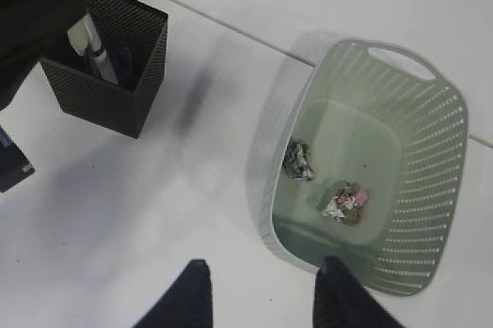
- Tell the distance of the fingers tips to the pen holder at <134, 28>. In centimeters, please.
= 31.8
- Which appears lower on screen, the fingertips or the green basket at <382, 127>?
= the fingertips
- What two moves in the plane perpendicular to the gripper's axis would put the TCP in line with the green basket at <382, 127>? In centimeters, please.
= right 13.5, down 8.5
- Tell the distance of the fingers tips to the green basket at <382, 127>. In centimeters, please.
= 40.2
